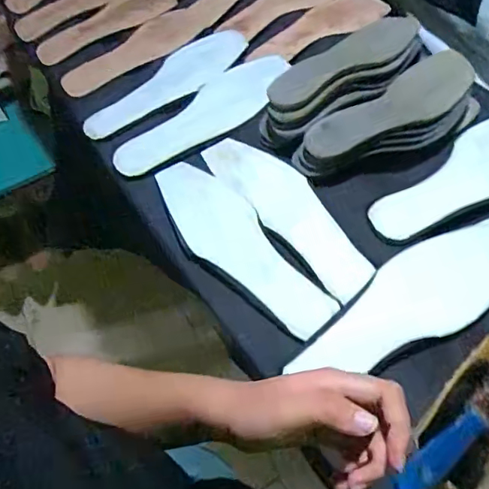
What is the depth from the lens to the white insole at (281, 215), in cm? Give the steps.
Opposite edges: (224, 139), (365, 286)
True span parallel to the image plane ≈ 23.1 cm
Apparent span = √((365 − 224)² + (286 − 139)²) = 204 px
Focal length ≈ 500 px
Depth = focal length × true span / apparent span = 500 × 23.1 / 204 = 56.6 cm
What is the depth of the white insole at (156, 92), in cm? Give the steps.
Opposite edges: (88, 136), (242, 34)
True span parallel to the image plane ≈ 26.4 cm
Apparent span = √((242 − 88)² + (136 − 34)²) = 185 px
Depth = focal length × true span / apparent span = 500 × 26.4 / 185 = 71.4 cm
